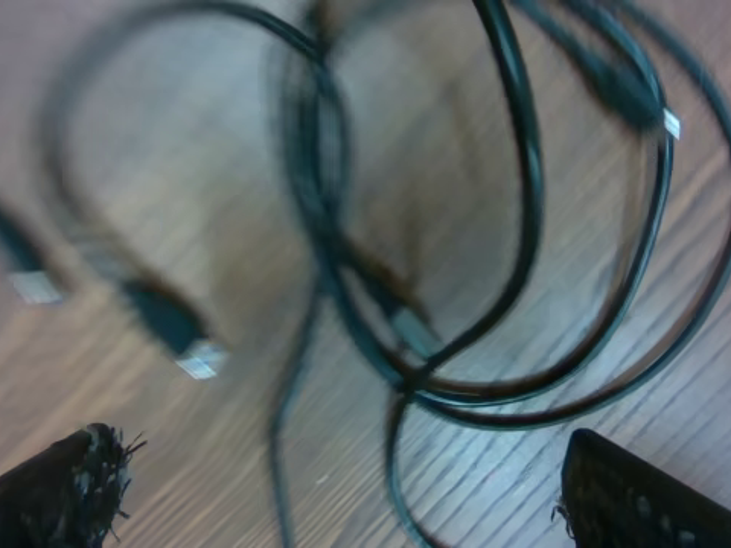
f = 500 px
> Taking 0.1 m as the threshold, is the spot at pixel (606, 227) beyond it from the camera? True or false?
true
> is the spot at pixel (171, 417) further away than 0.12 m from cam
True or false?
true
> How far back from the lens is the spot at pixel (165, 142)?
Approximately 0.181 m.
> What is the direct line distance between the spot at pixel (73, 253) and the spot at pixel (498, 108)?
Roughly 0.172 m in a straight line.
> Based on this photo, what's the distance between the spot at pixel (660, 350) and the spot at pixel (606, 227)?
About 0.059 m.
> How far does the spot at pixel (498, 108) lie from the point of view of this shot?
That's 0.183 m.
